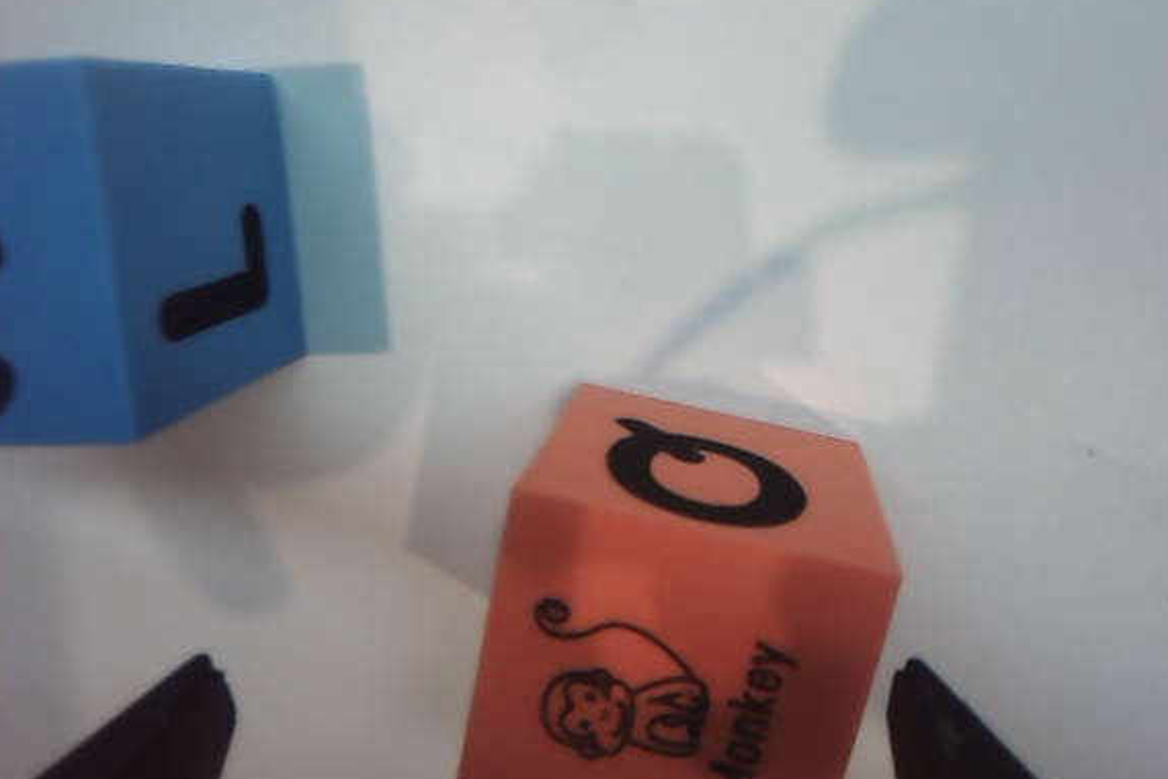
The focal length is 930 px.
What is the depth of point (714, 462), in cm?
14.1
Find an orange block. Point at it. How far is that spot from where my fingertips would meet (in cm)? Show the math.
Where the fingertips would meet: at (562, 694), depth: about 9.6 cm
Orange block: at (679, 632), depth: about 11.9 cm
Ahead = object depth - fingertip depth = 11.9 - 9.6 = 2.3 cm
Right of the fingertips: about 1.3 cm
Down from the fingertips: about 0.1 cm
Straight-line distance = sqrt(ahead^2 + right^2 + down^2) = sqrt(2.3^2 + 1.3^2 + 0.1^2) = 2.6 cm
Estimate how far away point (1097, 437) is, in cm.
15.8
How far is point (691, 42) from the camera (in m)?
0.15
